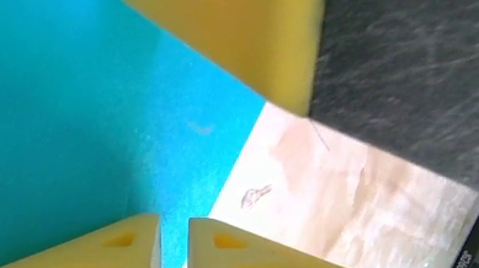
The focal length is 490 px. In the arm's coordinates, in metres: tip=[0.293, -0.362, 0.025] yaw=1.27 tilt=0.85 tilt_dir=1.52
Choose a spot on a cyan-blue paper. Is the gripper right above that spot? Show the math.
Cyan-blue paper: at (94, 121)
Where the gripper would land: (145, 222)
Gap right in the image ≈ -0.011 m
Gap up in the image ≈ 0.026 m
Image right, in the arm's axes = (cos(yaw), sin(yaw)) = (cos(1.27), sin(1.27)) = (0.296, 0.955)
Image up, in the arm's axes = (-sin(yaw), cos(yaw)) = (-0.955, 0.296)
Move = gap right × image right + gap up × image up = -0.011 × (0.296, 0.955) + 0.026 × (-0.955, 0.296) = (-0.028, -0.003) m
New position = tip + move = (0.293, -0.362) + (-0.028, -0.003) = (0.265, -0.365) m
Length of the move = √((-0.028)² + (-0.003)²) = 0.028 m
Lined up (within 0.02 m)? 0.028 ≥ 0.02, so no
